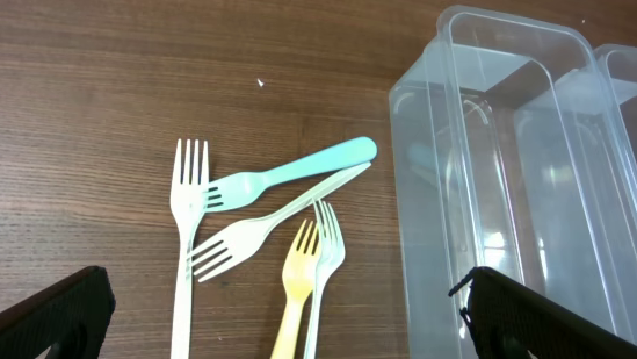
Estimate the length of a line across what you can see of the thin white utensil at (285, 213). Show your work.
Real size: about 15.3 cm
Opposite edges: (204, 262), (369, 163)
Size in pixels = sqrt((369 - 204)^2 + (262 - 163)^2) = 192 px
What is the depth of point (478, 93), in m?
0.36
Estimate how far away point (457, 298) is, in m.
0.23
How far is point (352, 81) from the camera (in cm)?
34.3
